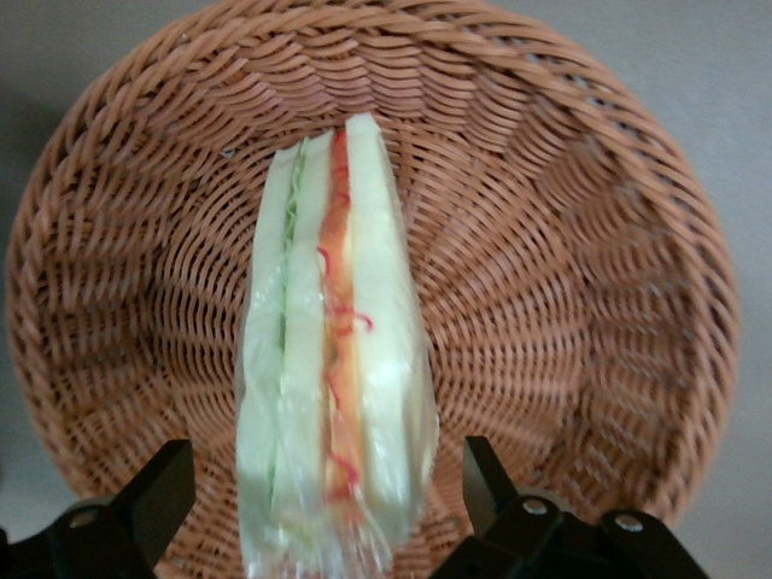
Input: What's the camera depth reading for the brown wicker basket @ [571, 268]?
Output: about 8.3 in
